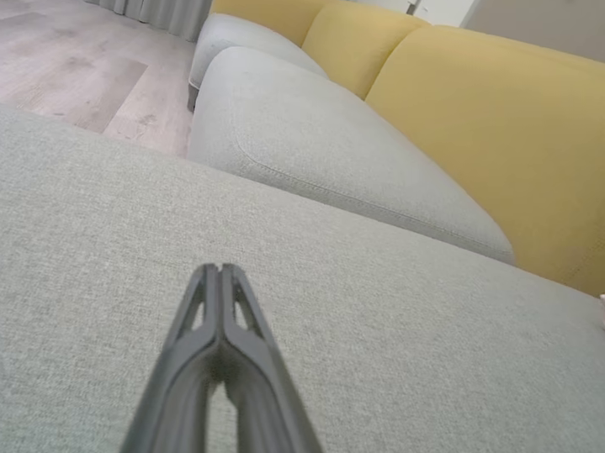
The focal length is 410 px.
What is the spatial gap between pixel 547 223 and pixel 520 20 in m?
1.050

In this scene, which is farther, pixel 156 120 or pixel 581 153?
pixel 156 120

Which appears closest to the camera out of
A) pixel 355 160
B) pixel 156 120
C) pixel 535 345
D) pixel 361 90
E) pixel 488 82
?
pixel 535 345

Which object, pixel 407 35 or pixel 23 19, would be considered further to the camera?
pixel 23 19

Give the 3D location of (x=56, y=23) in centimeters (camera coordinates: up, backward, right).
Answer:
(113.0, -206.7, -133.4)

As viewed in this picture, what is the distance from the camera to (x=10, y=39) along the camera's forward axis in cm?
155.5

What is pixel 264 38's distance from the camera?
2.026 metres

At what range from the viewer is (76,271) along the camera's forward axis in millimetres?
194

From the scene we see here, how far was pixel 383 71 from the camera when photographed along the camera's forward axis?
5.396 ft

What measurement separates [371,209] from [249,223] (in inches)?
14.70

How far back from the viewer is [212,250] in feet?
0.862

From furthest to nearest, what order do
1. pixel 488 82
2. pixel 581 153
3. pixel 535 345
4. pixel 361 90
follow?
pixel 361 90
pixel 488 82
pixel 581 153
pixel 535 345

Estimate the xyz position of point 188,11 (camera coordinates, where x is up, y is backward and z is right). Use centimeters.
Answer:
(171.6, -320.0, -89.8)

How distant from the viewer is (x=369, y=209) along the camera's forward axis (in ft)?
2.172

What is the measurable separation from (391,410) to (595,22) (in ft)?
4.823

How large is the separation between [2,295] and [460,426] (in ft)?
0.797

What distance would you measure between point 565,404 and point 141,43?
2800 millimetres

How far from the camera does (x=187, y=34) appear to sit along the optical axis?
3.272 m

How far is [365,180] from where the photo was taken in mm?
692

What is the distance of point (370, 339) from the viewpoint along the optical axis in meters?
0.260

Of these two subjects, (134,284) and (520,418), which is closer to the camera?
(134,284)

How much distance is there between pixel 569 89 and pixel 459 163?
0.252m

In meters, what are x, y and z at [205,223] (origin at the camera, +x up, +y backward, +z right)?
(0.003, -0.291, -0.069)
